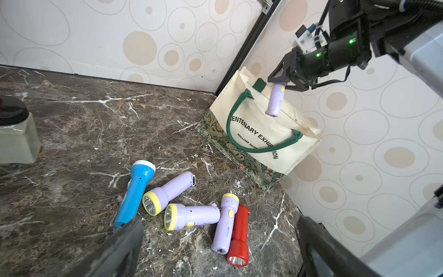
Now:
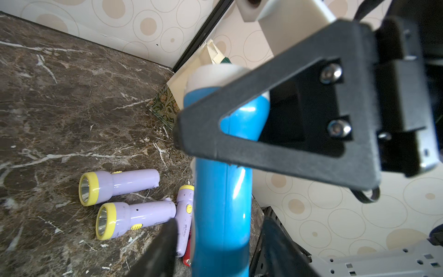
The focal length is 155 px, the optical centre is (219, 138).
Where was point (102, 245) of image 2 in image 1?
[168, 234]
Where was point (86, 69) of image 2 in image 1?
[155, 106]
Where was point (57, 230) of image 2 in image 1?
[142, 218]
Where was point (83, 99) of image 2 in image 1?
[153, 128]
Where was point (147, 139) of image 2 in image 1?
[196, 155]
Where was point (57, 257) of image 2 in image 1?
[143, 236]
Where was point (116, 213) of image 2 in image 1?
[177, 211]
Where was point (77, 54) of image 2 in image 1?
[149, 97]
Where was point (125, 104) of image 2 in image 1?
[180, 128]
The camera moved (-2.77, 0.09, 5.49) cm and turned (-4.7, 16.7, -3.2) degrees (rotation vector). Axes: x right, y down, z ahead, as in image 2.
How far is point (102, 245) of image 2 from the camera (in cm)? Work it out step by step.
Same point in image 1: (168, 234)
Lens distortion: small, but non-square pixels can throw off triangulation
Depth by eye ≈ 22.5 cm
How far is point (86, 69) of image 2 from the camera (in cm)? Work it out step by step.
Same point in image 1: (155, 106)
Lens distortion: small, but non-square pixels can throw off triangulation
Depth by eye ≈ 37.0 cm
